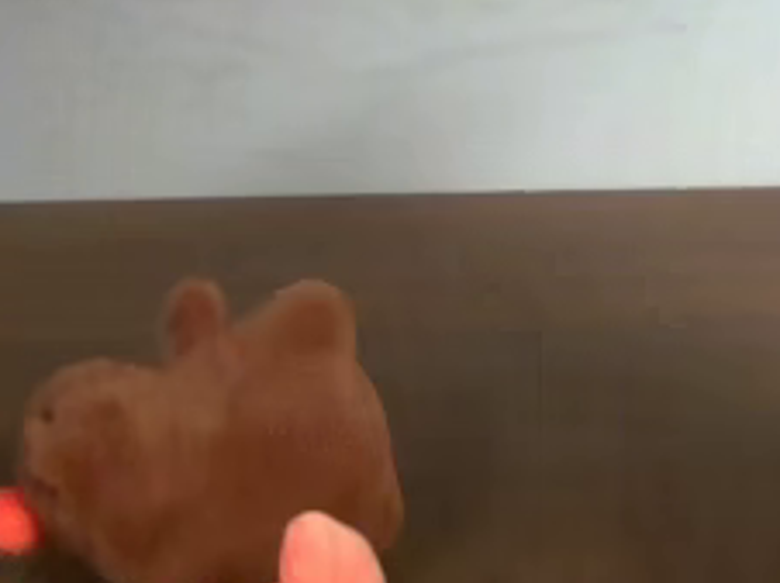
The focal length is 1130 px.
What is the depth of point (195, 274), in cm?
53.9
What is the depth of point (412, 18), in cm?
58.2
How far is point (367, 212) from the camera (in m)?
0.607
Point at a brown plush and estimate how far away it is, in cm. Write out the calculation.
Position in the image: (201, 446)
Edge pixels: (27, 507), (372, 383)
Size in the image = √((372 - 27)² + (507 - 383)²) = 367 px
Actual size ≈ 11.3 cm
Distance = focal length × actual size / size in the image = 1130 × 11.3 / 367 = 34.8 cm
